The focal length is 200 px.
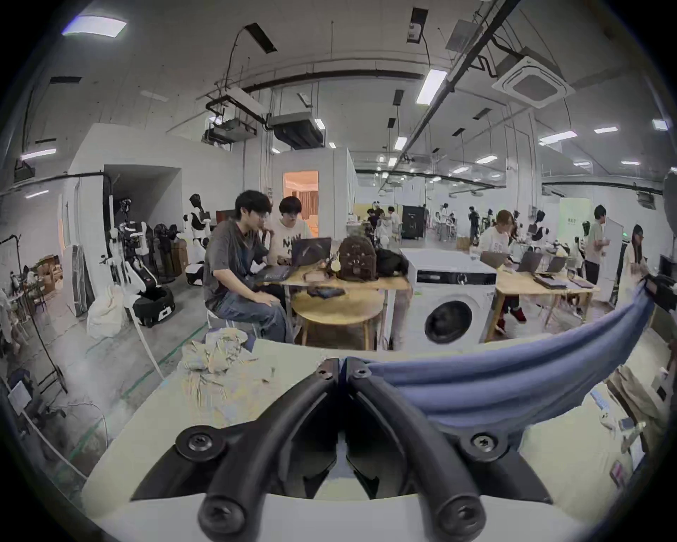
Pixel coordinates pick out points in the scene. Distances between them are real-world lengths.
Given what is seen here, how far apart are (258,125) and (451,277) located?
6.079 metres

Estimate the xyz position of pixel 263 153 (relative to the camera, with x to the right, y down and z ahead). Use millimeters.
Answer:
(-2137, -3361, 4823)

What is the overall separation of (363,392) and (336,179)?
6007 millimetres

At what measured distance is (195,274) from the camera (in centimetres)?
273.9

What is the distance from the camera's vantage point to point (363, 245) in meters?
1.158

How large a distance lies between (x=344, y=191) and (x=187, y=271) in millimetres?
4527

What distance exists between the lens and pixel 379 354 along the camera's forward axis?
0.808 meters

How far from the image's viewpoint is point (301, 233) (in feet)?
6.400

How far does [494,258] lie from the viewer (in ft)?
4.258

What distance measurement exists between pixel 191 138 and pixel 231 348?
543.3 cm

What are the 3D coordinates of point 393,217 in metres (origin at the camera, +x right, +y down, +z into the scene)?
(1.651, -1.626, 5.803)

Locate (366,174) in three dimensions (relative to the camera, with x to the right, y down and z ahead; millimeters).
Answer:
(1025, -3604, 6833)

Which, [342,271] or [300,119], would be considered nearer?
[342,271]

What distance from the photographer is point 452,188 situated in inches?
257.87

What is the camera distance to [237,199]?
1.144m

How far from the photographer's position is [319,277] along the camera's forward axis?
3.981 feet

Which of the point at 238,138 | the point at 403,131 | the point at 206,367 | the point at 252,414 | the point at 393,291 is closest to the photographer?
the point at 252,414

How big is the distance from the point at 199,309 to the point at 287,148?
530.3cm

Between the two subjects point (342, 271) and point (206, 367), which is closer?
point (206, 367)

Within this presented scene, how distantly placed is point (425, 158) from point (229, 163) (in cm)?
678.6

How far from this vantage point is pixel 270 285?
146.9cm

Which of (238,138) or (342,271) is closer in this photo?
(342,271)

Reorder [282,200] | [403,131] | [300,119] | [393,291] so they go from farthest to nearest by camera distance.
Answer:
[403,131]
[300,119]
[282,200]
[393,291]
